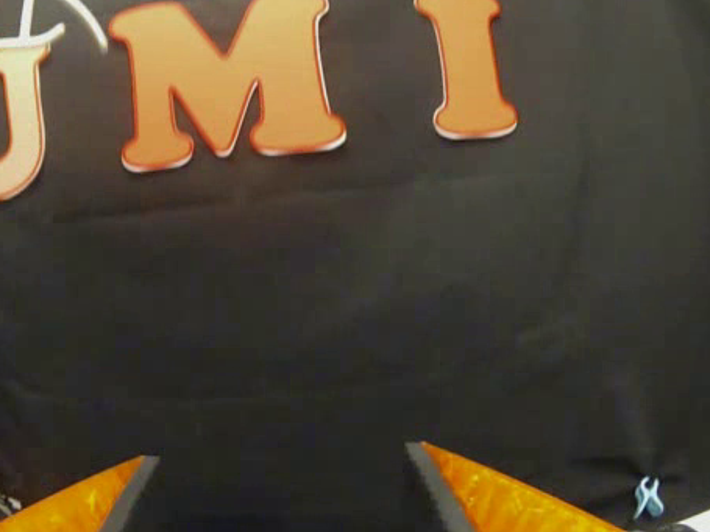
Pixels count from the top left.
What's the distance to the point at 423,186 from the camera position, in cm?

84.4

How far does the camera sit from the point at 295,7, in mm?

745

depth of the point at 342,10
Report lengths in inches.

30.0

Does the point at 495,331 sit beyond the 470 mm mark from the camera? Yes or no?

yes

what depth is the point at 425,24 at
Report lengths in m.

0.789

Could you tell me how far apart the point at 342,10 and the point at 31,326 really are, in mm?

857

